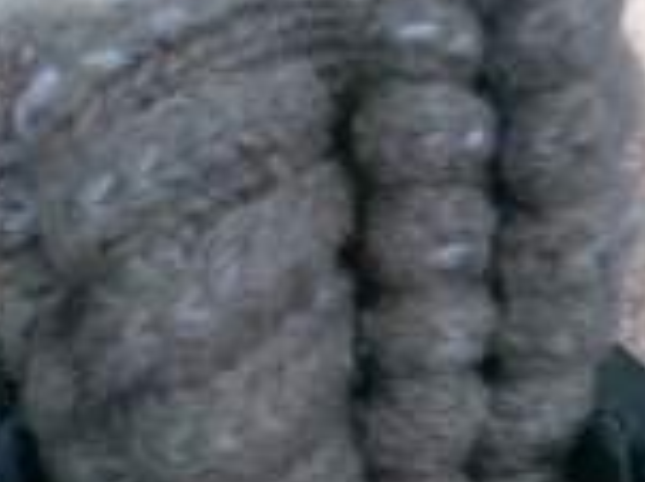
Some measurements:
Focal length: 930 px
What's the z-distance of the folded brown knit at pixel x=292, y=322 from the camera? Measure in mm. Say it as you would aloud.
Seventy-two millimetres.
what depth is pixel x=254, y=364 at
Measure in mm. Say it as you would aloud.
Seventy millimetres.
Please tell me the depth of pixel x=305, y=253 as seen from the camera. Measure in mm. Say it as you would aloud.
Seventy-three millimetres.
How far back from the lens is pixel x=484, y=14? Measure in mm. Say it as you would aloud.
Seventy-six millimetres.
What is the true 3D distance from pixel x=305, y=253 to the folded brown knit at pixel x=292, y=322? Measure in mm. Say it as you would aloud.
Five millimetres.
Give the depth of pixel x=14, y=134 relative to the camera. Measure in mm. Say it as you would aloud.
Seventy-three millimetres.
Depth to pixel x=360, y=215, please. Measure in mm. Say it as you would aloud.
Seventy-seven millimetres.
